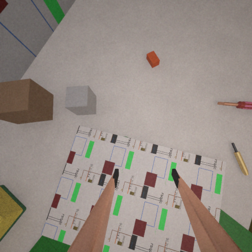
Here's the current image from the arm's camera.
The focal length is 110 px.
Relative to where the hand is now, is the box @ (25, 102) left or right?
left
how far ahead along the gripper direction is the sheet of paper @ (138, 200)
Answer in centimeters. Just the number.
1.5
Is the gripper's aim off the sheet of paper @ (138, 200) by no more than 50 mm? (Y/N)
N.
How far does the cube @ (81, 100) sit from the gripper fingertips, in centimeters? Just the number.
16.7
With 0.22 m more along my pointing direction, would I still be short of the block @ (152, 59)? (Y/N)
N.
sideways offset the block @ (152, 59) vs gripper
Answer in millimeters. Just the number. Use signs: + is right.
21
